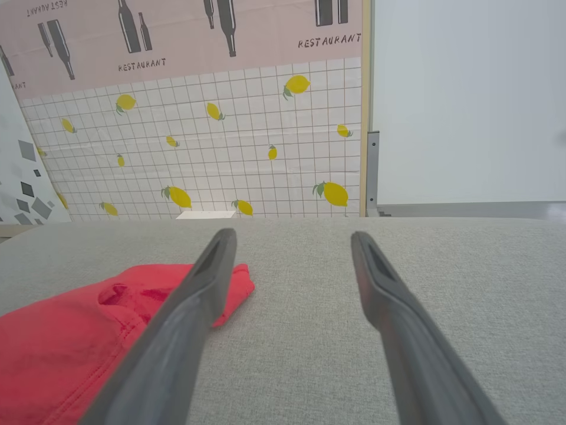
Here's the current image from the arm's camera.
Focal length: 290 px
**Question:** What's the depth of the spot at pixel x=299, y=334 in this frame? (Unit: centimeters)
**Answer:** 27.9cm

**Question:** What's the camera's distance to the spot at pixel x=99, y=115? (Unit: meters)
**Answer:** 1.026m

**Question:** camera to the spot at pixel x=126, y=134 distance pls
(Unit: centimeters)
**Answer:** 103.8cm

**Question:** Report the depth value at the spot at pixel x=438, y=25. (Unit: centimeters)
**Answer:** 83.4cm

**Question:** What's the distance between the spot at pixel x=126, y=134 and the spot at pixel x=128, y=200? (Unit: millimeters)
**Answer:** 273mm

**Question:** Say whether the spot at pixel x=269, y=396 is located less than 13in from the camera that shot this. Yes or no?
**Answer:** yes

